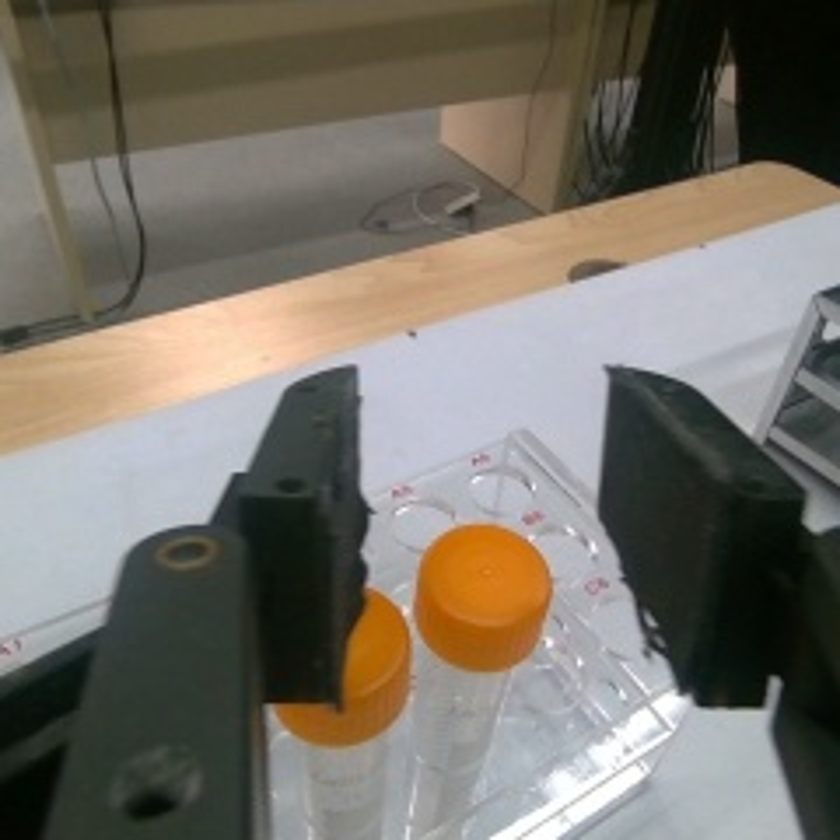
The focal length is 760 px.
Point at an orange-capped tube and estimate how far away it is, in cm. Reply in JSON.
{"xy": [341, 733], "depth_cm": 9.8}
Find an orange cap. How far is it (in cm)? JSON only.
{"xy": [484, 575], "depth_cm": 11.6}
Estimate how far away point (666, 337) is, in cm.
37.8
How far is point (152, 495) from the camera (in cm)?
28.8
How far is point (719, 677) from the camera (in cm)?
7.9
